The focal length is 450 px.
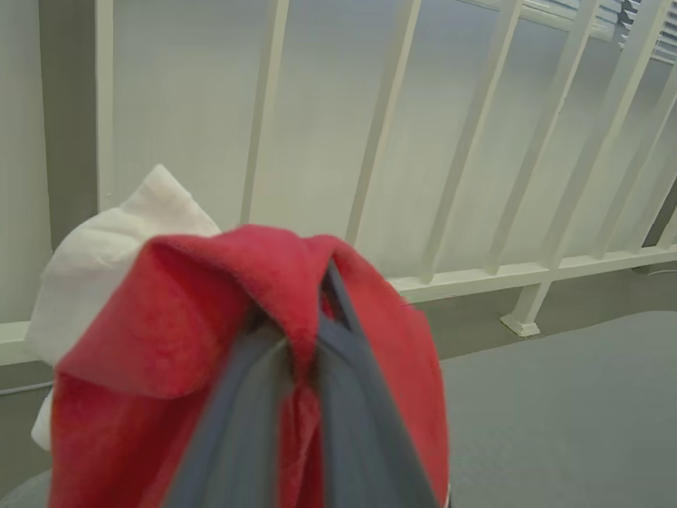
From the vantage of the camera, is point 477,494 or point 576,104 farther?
point 576,104

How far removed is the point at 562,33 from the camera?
33.58 inches

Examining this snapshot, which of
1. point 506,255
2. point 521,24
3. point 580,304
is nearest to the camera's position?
point 521,24

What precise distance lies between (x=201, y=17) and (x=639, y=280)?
5.344ft

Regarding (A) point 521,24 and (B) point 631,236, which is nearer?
(A) point 521,24

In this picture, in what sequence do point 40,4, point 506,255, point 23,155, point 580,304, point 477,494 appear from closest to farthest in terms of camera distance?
point 477,494 → point 40,4 → point 23,155 → point 506,255 → point 580,304

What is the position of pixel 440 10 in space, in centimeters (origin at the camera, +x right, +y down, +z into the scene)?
(18.5, -44.3, 80.4)

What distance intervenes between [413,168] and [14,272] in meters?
0.81

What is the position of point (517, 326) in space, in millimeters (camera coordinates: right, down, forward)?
(448, 182, 1195)

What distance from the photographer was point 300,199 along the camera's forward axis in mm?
943

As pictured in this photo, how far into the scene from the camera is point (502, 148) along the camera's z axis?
0.93 meters

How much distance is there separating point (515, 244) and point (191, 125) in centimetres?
79.6

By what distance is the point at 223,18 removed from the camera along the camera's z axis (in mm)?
692

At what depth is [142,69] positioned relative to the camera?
660 millimetres

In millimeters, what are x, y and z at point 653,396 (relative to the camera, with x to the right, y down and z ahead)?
(313, 142, 483)

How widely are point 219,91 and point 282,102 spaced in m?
0.12

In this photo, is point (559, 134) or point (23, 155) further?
point (559, 134)

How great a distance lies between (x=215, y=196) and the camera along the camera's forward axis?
83.2 centimetres

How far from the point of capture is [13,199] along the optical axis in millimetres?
672

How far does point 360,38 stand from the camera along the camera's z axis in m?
0.83

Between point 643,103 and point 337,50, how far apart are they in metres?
0.79

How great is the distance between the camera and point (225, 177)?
826 millimetres

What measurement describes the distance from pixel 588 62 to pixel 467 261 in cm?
47.5
